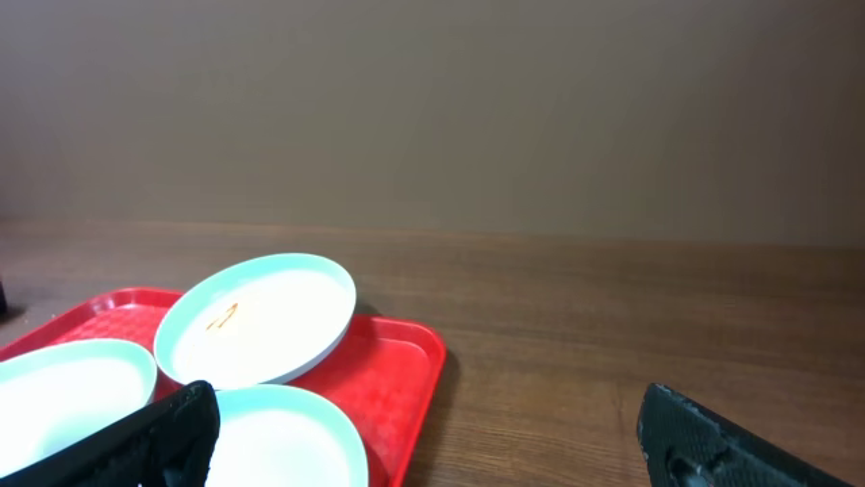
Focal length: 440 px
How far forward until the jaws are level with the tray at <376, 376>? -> approx. 21.3 cm
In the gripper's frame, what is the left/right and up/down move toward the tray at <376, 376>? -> left 4.5 cm / down 18.2 cm
